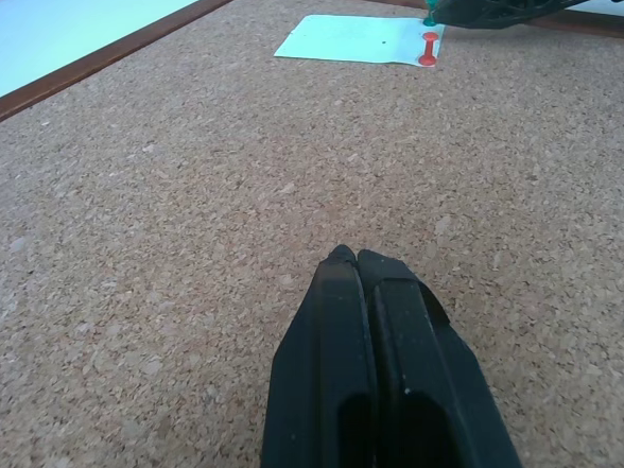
the spot at (218,349) camera range - 10.0 centimeters
distance camera to the spot at (218,59) - 20.4 centimeters
farther target (the spot at (475,63), the spot at (80,227)) - the spot at (475,63)
